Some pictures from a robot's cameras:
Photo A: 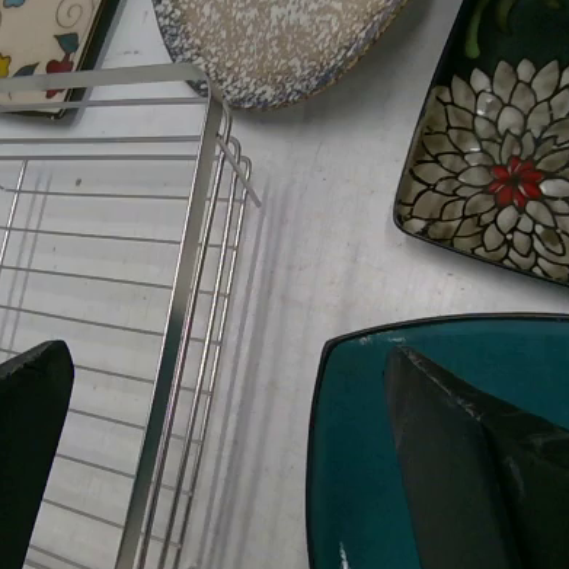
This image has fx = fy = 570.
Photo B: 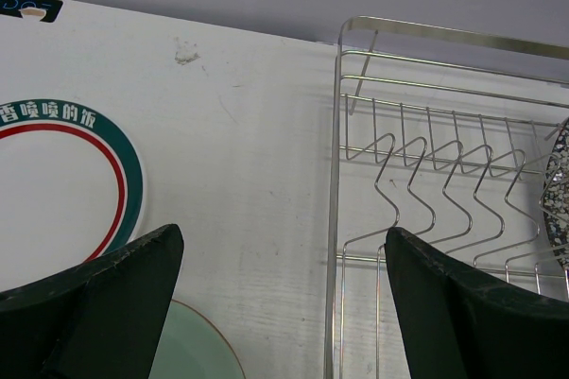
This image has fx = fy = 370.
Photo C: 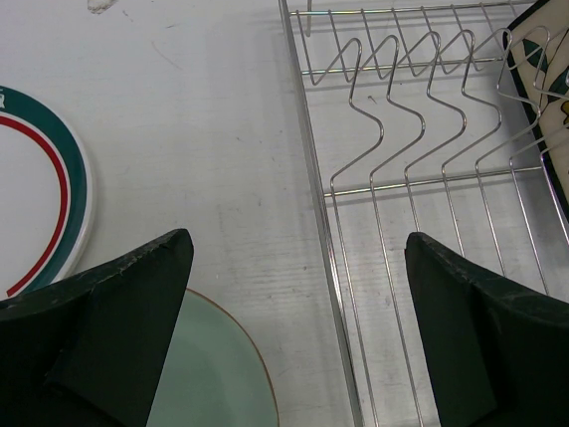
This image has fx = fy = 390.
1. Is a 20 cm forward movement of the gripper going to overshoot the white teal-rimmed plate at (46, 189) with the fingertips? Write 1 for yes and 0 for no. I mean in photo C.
1
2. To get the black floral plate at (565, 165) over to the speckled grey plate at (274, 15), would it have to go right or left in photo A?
left
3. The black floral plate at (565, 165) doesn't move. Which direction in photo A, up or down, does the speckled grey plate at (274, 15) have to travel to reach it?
down
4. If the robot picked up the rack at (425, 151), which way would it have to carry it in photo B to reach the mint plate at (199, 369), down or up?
down
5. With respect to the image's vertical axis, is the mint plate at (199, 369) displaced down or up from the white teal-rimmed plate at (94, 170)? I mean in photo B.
down
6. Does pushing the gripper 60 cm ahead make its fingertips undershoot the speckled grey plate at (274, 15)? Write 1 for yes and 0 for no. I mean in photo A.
0
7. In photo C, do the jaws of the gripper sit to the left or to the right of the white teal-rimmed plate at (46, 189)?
right
